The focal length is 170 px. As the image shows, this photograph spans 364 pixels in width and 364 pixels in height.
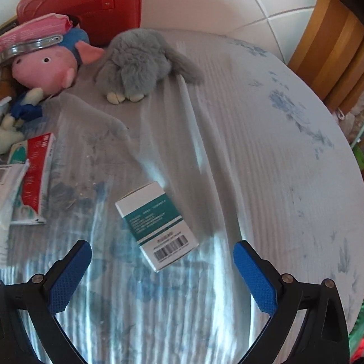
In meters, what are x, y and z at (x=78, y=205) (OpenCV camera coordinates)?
(-0.101, 0.022, 0.146)

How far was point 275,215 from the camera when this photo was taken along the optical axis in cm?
17.4

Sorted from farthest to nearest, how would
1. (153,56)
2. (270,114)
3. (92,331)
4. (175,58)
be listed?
(270,114) > (175,58) > (153,56) > (92,331)

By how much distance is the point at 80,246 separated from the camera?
0.289ft

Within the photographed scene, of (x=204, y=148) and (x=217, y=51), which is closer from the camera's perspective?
(x=204, y=148)

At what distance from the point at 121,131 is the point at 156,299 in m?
0.179

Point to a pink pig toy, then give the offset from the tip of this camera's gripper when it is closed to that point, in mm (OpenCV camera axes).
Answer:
(45,69), offset (-169, -207, 20)

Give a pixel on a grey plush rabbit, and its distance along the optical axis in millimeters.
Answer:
[138, 64], 171 millimeters

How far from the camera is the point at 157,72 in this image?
19.3cm

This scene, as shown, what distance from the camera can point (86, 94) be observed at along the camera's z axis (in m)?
0.207

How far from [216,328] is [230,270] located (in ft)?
0.200

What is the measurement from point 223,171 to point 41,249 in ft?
0.685

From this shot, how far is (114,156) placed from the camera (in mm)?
171

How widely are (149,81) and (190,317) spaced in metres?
0.260

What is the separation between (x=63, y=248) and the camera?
0.126 meters

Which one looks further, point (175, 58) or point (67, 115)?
point (175, 58)

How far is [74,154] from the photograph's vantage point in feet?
0.548

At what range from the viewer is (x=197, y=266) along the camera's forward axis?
141mm

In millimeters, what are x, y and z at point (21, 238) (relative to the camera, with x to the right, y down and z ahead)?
(-170, 59, 118)
